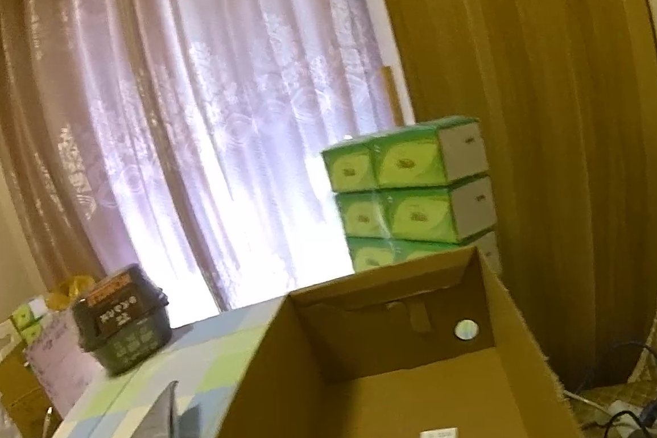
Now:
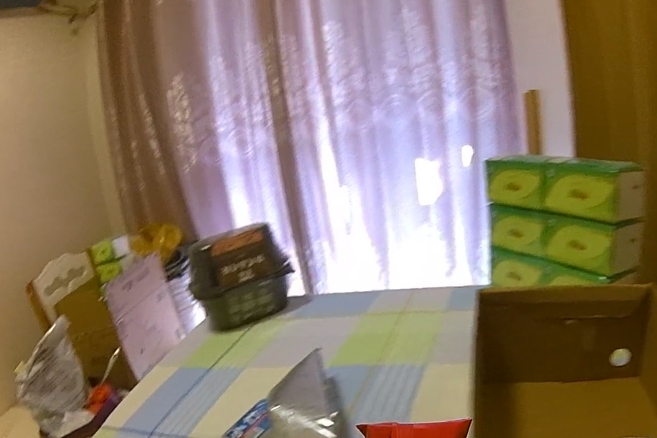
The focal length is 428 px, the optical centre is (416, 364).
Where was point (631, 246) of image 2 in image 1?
[479, 204]
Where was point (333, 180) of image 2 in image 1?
[224, 198]
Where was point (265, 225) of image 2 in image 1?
[135, 266]
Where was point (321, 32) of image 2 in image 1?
[188, 55]
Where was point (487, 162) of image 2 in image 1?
[325, 153]
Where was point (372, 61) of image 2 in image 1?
[242, 72]
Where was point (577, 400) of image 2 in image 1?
[421, 386]
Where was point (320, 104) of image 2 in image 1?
[200, 125]
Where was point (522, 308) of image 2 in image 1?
[336, 301]
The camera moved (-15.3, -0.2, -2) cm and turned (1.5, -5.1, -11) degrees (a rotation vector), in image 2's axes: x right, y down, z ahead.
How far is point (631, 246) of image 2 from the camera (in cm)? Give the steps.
Match in image 1: (479, 204)
Lens distortion: too large to triangulate
Depth by eye ~ 57.6 cm
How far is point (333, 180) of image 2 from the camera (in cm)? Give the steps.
Match in image 1: (224, 198)
Lens distortion: too large to triangulate
Depth by eye ~ 153.8 cm
